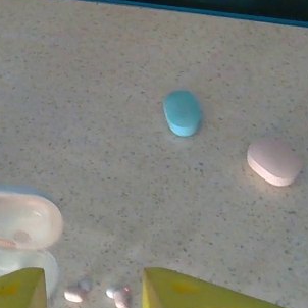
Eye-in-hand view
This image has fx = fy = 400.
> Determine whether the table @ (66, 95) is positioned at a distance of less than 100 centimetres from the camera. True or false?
True.
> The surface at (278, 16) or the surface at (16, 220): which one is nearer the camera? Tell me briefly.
The surface at (16, 220), by the look of it.
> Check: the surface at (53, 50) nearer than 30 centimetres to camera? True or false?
False.
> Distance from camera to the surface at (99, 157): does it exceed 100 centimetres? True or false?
False.
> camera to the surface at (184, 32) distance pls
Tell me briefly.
Depth: 60.7 centimetres.
